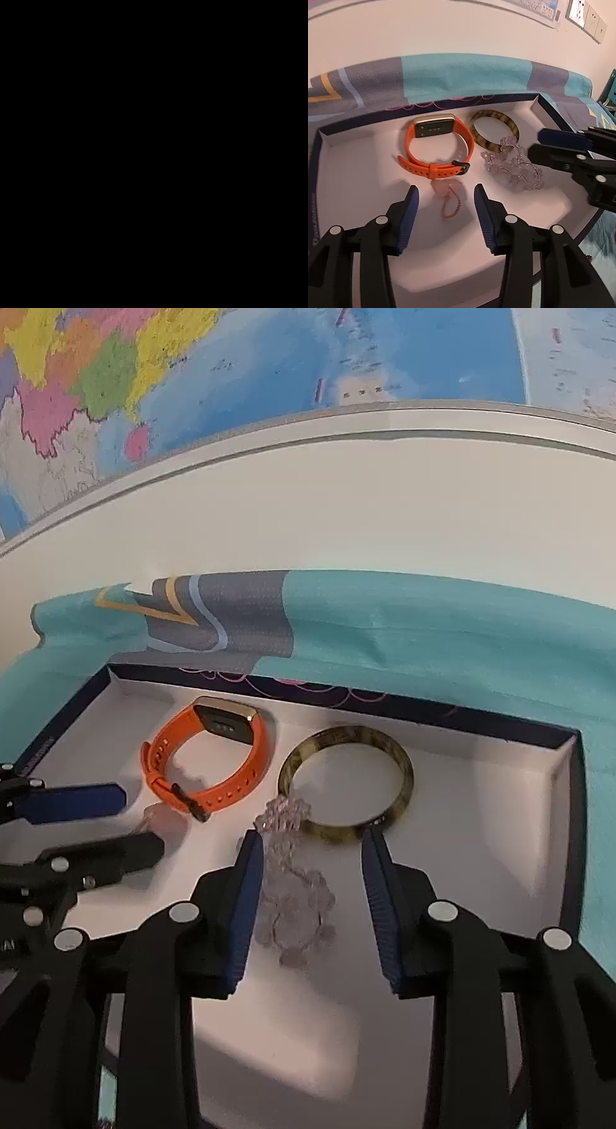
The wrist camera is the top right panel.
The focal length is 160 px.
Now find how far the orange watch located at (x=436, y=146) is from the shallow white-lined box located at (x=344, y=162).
9.8 cm
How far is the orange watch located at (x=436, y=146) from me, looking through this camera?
16.4 cm
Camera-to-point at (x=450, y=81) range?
23.8 cm
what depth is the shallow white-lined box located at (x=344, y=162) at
13.1 cm
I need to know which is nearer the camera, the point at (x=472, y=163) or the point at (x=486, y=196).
The point at (x=486, y=196)
